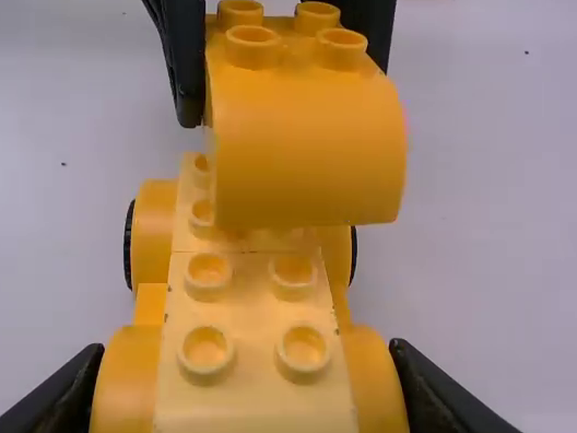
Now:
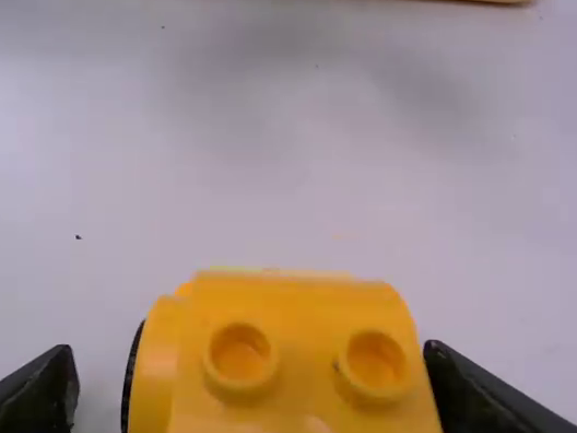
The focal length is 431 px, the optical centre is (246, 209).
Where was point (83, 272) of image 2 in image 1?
[69, 194]
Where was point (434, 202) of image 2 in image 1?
hidden
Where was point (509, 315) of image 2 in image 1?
[414, 205]
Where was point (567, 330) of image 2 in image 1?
[457, 212]
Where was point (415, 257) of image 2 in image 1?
hidden
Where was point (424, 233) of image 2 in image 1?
hidden
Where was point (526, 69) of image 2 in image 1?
[438, 37]
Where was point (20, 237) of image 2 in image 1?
[12, 174]
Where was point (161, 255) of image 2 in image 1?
[133, 179]
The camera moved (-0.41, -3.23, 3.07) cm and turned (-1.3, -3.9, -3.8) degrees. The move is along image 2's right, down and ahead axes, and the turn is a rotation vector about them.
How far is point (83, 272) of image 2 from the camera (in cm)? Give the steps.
Same point in image 1: (69, 194)
Lens distortion: small
With the camera's turn undone = (69, 194) rotated by (1.3, 3.9, 3.8) degrees = (104, 174)
Shift in y = 174 − 272 = -98 px
Pixels from centre = 174 − 209 = -35 px
Depth = (focal length × move down − pixels from centre × move ahead) / shift = (431 × (-3.23) − (-35) × 3.07) / (-98) = (-1392.13 − (-107.45)) / (-98) = -1284.68 / (-98) = 13.1 cm
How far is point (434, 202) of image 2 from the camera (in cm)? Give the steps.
Same point in image 1: hidden, so can't triangulate
Estimated depth ≈ 16.0 cm
